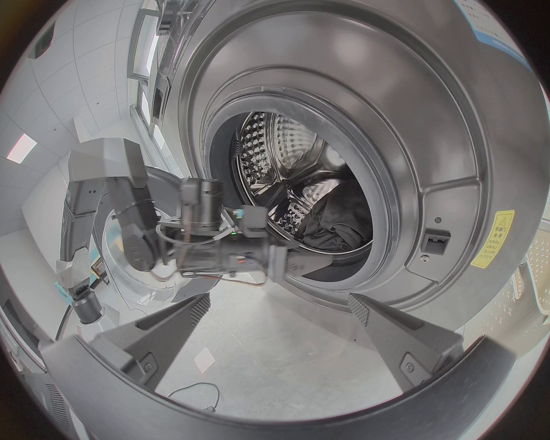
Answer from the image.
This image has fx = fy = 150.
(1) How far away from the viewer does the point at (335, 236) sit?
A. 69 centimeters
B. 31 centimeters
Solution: B
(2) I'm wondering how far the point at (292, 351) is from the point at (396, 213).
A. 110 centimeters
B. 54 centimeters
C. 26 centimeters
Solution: B
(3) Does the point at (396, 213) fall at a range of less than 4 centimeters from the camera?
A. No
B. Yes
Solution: A
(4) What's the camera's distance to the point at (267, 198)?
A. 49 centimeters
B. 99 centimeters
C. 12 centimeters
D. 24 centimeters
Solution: A
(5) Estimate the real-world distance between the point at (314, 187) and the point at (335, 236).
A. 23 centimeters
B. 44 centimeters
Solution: A
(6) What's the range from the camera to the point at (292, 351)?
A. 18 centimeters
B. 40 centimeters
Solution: B
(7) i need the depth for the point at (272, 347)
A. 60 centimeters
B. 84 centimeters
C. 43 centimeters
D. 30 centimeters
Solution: C
